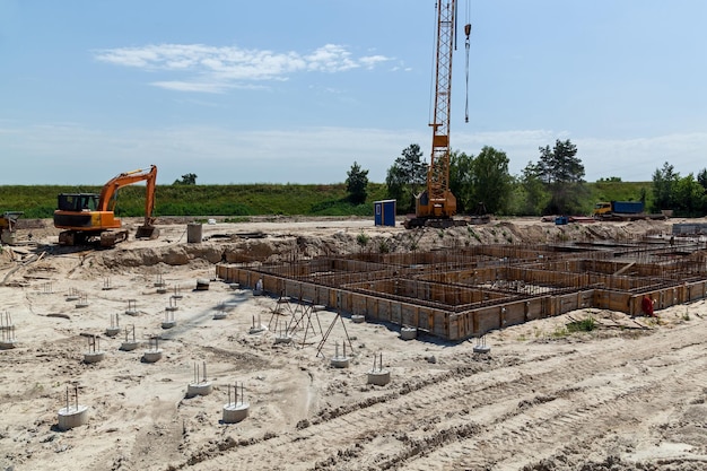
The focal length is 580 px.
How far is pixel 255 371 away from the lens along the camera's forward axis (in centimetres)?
924

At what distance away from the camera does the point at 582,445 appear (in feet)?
20.9

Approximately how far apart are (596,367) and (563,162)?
2037 inches

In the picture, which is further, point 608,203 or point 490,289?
point 608,203

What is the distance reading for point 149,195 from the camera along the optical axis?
24031mm

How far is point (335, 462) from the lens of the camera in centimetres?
600

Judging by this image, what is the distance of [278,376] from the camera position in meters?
8.92

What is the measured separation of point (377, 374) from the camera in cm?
839

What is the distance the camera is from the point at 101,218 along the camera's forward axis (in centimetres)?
2150

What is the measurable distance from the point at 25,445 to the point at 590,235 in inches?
1268

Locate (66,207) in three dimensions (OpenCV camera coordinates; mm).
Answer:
(-10623, -1044, 21609)

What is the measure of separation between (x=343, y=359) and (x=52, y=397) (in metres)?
4.23

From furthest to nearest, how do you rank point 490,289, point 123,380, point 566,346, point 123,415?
point 490,289
point 566,346
point 123,380
point 123,415

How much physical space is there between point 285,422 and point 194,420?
1.11 m

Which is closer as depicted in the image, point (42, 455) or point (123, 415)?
point (42, 455)

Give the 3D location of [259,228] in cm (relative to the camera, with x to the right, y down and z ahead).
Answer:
(-483, -35, 2992)

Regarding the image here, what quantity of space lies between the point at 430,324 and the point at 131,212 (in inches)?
1514

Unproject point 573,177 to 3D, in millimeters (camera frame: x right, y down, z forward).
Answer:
(21380, -5606, 56906)

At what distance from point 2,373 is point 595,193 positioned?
6439 cm

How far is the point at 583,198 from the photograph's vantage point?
55.7 m

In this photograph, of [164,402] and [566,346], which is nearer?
[164,402]

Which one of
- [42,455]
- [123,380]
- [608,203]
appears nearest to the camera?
[42,455]

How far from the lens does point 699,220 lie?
46250 mm
